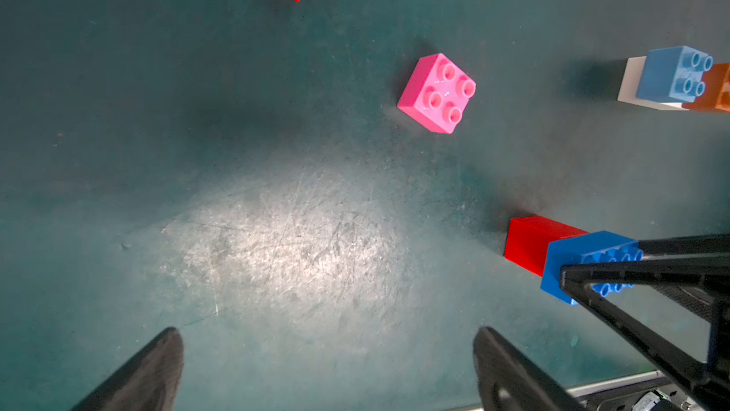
Could you work out how far sideways the hand needs to shift to line up with the pink square brick at (441, 89)?
right 6.4 centimetres
In which lateral direction, left or right, does the blue brick at (675, 67) sit relative to the gripper?
right
How far should the end effector advance along its axis to be level with the blue brick at (675, 67)?
15.2 centimetres
The pink square brick at (441, 89) — how far ahead of the fingertips along the approach axis?
10.9 centimetres
gripper cam: up or down to line up with the pink square brick at (441, 89)?
up
